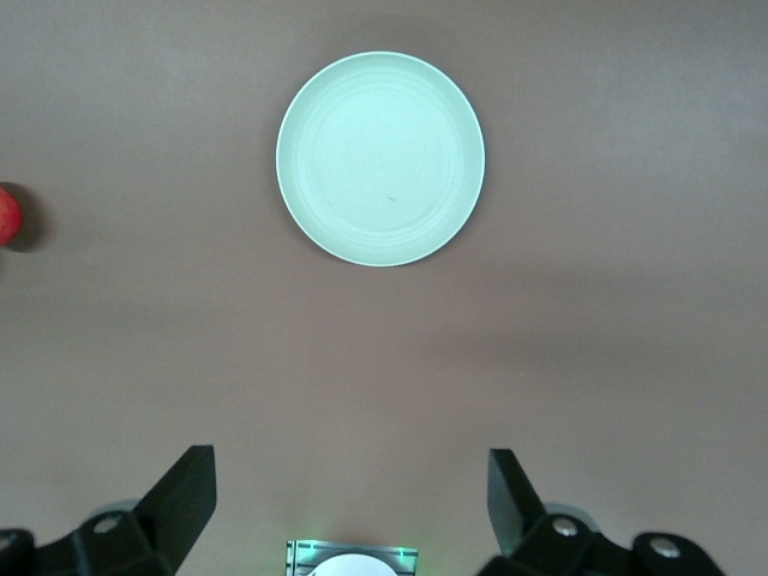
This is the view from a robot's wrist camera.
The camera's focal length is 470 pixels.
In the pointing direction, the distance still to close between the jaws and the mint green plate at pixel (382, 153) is 37.6 centimetres.
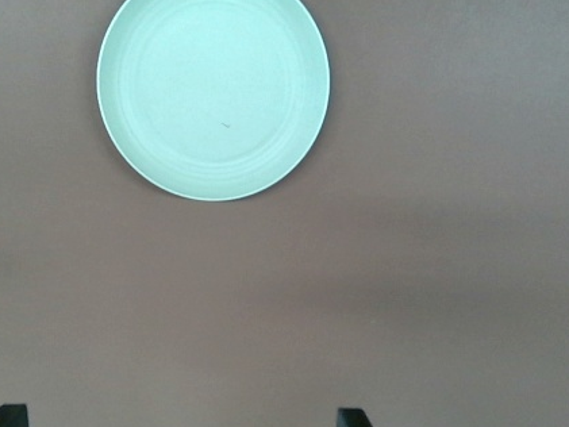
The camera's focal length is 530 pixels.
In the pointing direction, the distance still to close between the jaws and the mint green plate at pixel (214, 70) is 38.0 centimetres.
